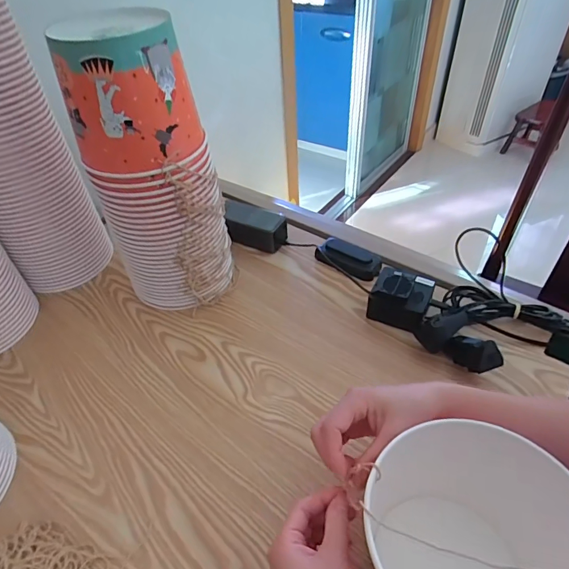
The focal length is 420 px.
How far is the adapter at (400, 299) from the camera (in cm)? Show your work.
Edges: (370, 290), (427, 310)
True size ≈ 8.6 cm
Size in the image = sqrt((427 - 370)^2 + (310 - 290)^2) = 60 px
Distance from the camera = focal length * true size / size in the image = 420 * 8.6 / 60 = 60.2 cm
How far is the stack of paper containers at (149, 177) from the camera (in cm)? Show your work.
Edges: (102, 10), (191, 306)
True size ≈ 41.1 cm
Size in the image = sqrt((191 - 102)^2 + (306 - 10)^2) = 309 px
Distance from the camera = focal length * true size / size in the image = 420 * 41.1 / 309 = 55.9 cm
